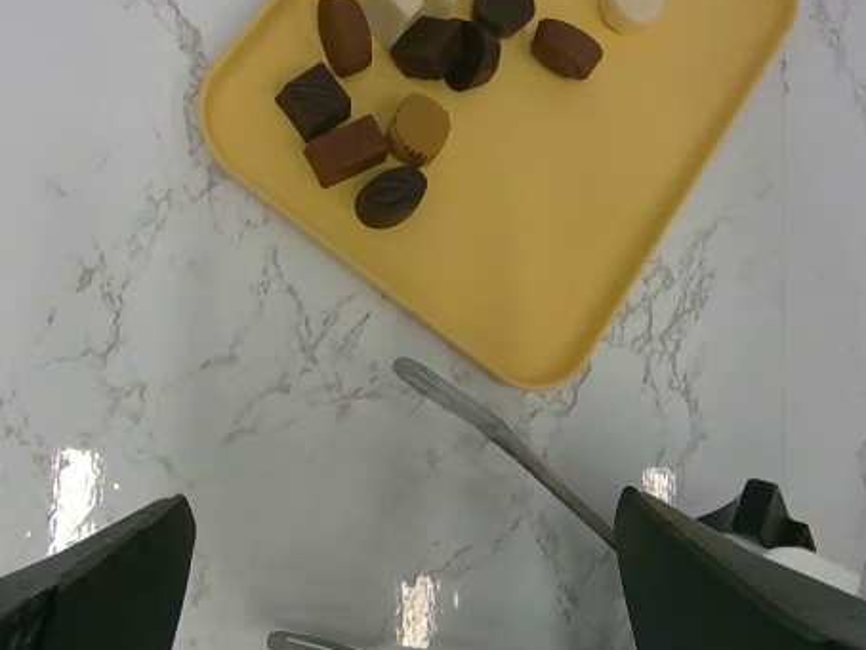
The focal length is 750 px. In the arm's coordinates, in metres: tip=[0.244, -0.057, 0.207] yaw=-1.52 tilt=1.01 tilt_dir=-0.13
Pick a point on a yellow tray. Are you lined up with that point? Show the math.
Yellow tray: pixel (559, 178)
Where the gripper would land if lowered straight down: (284, 507)
Error right in the image ≈ 0.138 m
Error up in the image ≈ 0.168 m
Image right, in the arm's axes = (cos(yaw), sin(yaw)) = (cos(-1.52), sin(-1.52)) = (0.051, -0.999)
Image up, in the arm's axes = (-sin(yaw), cos(yaw)) = (0.999, 0.051)
Move = error right × image right + error up × image up = 0.138 × (0.051, -0.999) + 0.168 × (0.999, 0.051) = (0.175, -0.129) m
New position = tip + move = (0.244, -0.057) + (0.175, -0.129) = (0.419, -0.186) m
Distance to move = √(0.175² + (-0.129)²) = 0.217 m
Lined up (within 0.02 m)? 0.217 ≥ 0.02, so no
